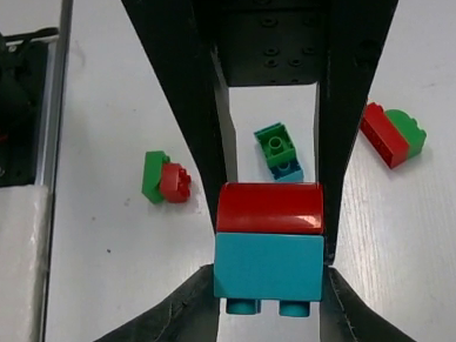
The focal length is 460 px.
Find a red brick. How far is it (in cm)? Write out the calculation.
Position in the image: (270, 208)
Endpoints: (218, 209), (322, 209)
Apparent span = 322 - 218 = 104 px
True span ~ 3.1 cm
Distance = focal length * true span / apparent span = 460 * 3.1 / 104 = 13.7 cm
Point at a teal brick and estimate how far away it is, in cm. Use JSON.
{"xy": [268, 267], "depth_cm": 13.2}
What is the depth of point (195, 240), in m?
0.480
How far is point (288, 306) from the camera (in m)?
0.134
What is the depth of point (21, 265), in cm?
48.6
